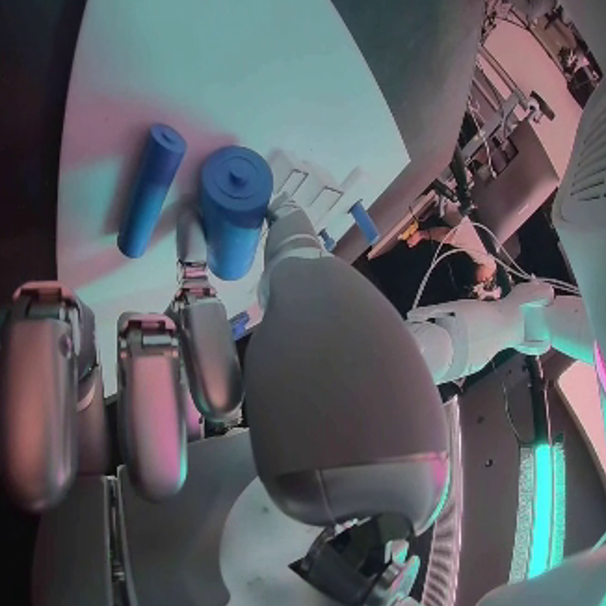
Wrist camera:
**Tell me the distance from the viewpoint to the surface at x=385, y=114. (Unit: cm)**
18.5 cm.

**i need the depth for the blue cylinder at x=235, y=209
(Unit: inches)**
4.0 in.

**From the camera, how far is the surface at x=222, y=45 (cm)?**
6.5 cm.

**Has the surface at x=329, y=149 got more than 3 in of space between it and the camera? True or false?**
True.

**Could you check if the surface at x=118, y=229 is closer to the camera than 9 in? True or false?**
True.

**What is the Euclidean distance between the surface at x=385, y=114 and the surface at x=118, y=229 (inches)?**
8.2 in.

